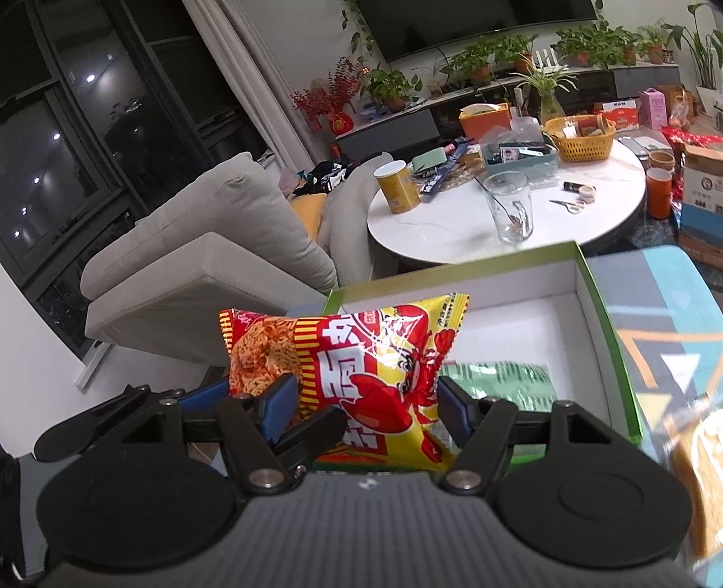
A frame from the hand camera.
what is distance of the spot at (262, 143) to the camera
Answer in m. Approximately 2.101 m.
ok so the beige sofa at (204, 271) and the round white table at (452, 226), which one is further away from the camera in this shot Farther: the round white table
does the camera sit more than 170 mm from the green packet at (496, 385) yes
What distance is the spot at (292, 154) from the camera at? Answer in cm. Approximately 213.0 cm.
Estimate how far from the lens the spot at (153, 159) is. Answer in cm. It's about 137.0 cm away.
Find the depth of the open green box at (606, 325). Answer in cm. Close to 21.1 cm.
